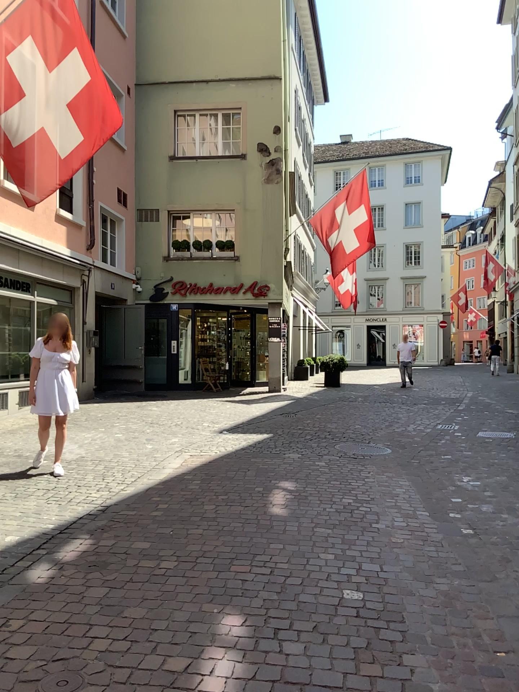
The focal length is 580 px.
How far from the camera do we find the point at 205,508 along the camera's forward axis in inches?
180

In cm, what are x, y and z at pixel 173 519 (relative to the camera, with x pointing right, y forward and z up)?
(-66, 434, -132)

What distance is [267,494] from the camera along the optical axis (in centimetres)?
491

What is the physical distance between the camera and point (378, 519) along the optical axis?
437cm

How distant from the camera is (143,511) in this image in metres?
4.53

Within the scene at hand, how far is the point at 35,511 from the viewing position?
4543 millimetres

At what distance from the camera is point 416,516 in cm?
446

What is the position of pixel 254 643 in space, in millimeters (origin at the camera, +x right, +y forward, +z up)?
(-29, 2590, -1347)

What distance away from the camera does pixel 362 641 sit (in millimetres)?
2635

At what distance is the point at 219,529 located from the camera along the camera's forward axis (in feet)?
13.5

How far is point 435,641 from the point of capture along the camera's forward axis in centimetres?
266

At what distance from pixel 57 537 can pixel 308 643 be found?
2142 mm

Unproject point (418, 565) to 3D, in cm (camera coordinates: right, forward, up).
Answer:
(98, 356, -136)

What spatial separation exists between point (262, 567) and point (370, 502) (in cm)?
155

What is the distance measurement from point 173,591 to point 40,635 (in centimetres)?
70
